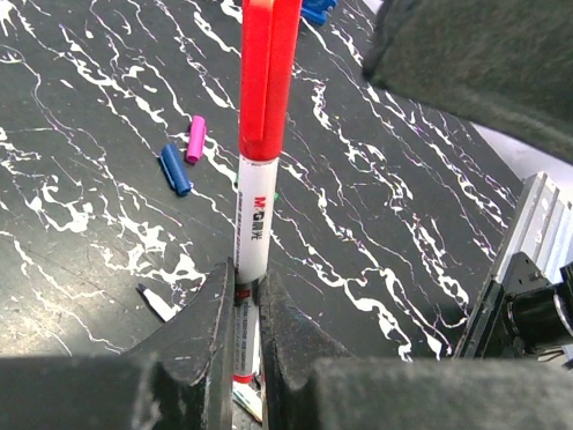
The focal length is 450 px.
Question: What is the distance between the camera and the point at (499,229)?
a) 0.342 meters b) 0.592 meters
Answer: b

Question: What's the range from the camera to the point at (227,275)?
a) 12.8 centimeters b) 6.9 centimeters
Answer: a

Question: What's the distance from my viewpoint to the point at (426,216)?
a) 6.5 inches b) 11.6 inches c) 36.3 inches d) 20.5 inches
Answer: d

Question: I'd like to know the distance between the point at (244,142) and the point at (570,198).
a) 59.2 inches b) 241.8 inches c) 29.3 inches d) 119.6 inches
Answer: c

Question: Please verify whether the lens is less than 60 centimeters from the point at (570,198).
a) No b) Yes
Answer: a

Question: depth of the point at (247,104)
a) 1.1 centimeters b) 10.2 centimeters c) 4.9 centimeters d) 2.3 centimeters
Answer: b

